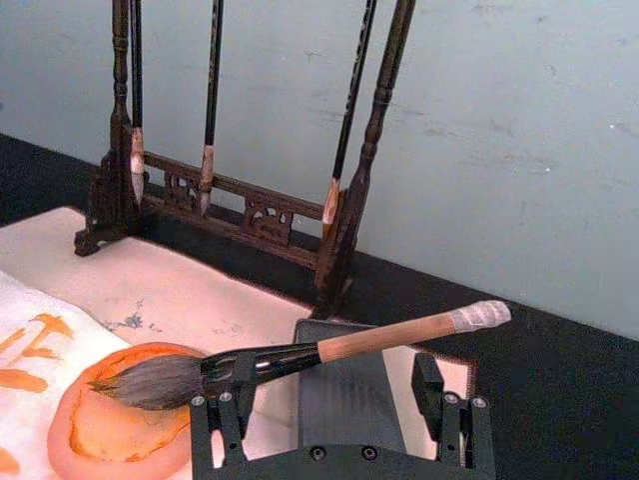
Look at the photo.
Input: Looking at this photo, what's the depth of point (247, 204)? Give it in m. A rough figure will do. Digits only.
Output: 0.36
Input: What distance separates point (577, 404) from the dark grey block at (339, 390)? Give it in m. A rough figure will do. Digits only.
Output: 0.23
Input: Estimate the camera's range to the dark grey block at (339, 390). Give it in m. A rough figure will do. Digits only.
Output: 0.23
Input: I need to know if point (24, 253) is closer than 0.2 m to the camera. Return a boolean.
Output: false
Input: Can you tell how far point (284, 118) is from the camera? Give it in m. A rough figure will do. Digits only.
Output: 0.49
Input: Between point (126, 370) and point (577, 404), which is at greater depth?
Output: point (577, 404)
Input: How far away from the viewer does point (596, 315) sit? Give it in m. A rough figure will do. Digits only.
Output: 0.44
